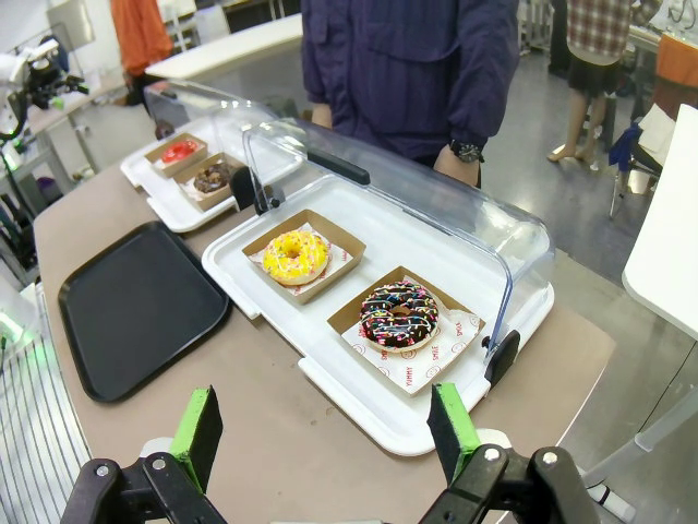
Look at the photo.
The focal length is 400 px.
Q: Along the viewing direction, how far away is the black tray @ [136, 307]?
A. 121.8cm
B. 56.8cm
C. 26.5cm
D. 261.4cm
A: B
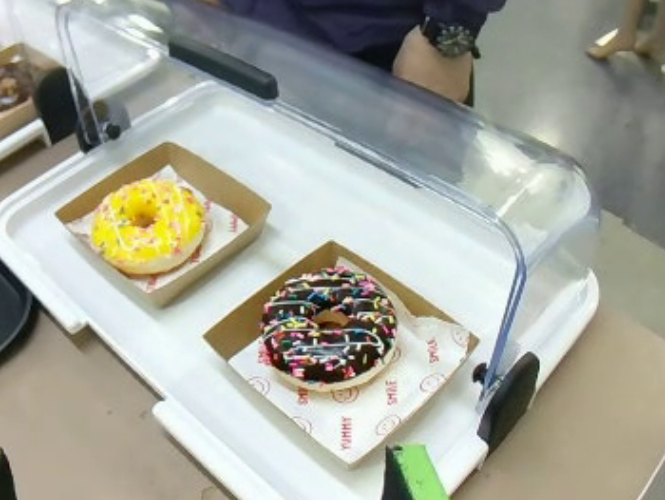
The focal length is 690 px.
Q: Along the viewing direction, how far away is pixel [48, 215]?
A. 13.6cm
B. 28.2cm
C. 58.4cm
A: C
